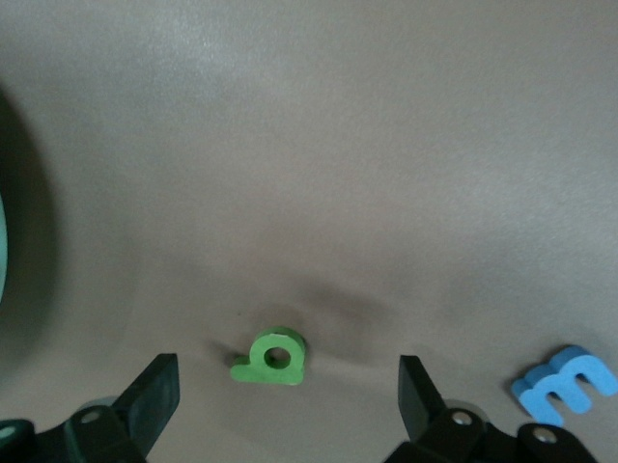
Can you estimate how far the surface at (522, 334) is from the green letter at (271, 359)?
110mm
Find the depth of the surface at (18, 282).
169mm
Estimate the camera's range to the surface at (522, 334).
160mm
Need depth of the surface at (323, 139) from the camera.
149mm
